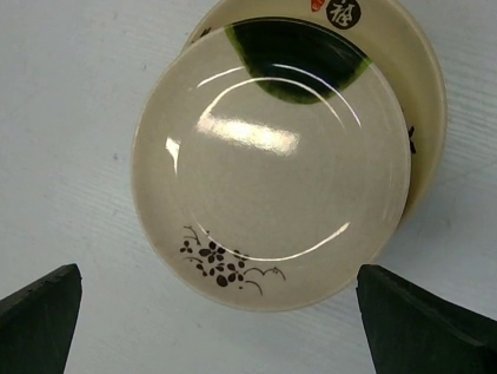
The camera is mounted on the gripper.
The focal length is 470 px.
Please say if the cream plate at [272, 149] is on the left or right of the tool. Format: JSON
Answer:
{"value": "right"}
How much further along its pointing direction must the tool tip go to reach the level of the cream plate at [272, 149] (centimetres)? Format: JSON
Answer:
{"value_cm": 11.0}
